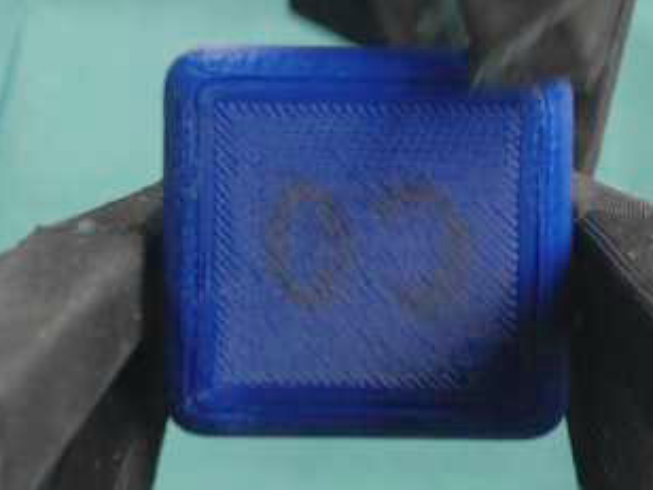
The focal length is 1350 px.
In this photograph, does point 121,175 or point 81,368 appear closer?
point 81,368

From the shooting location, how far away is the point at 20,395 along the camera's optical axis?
102 mm

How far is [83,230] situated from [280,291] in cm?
2.3

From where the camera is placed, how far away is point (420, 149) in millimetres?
146

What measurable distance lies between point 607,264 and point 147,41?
1.510 feet

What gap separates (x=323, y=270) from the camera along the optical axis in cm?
14.7

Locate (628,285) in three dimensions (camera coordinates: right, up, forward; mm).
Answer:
(28, -4, 126)

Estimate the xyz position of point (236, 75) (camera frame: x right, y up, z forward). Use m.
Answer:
(-0.010, 0.019, 0.148)

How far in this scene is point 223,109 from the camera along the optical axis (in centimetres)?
14.7

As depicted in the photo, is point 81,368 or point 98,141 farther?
point 98,141

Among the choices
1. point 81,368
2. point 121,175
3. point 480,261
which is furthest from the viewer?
point 121,175

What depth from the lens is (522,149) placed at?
0.145 meters

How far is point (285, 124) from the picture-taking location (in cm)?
14.7

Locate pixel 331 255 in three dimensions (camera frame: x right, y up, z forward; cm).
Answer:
(0.1, -0.1, 14.7)

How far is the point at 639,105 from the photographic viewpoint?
561 millimetres

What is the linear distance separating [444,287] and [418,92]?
0.070 feet

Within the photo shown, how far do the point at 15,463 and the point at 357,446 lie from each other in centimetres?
36.9

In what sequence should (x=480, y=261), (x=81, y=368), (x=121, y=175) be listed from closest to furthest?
(x=81, y=368) → (x=480, y=261) → (x=121, y=175)

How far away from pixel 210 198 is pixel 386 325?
0.024m

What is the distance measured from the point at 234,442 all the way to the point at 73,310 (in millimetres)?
356

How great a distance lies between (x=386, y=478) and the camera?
460 millimetres

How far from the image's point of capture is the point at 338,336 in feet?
0.486

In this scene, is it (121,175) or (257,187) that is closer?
(257,187)
